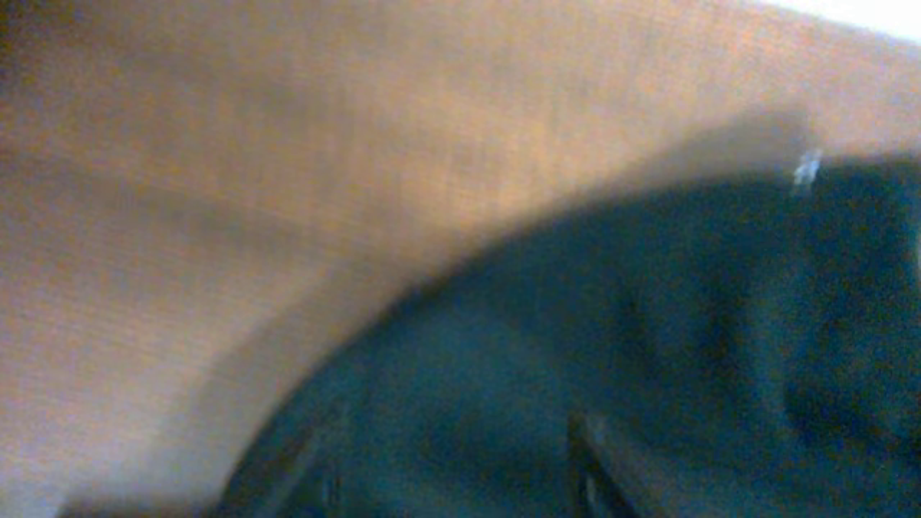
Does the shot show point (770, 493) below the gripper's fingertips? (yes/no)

yes

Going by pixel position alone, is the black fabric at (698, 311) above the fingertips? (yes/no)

yes

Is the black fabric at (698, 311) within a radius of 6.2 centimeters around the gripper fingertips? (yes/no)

no

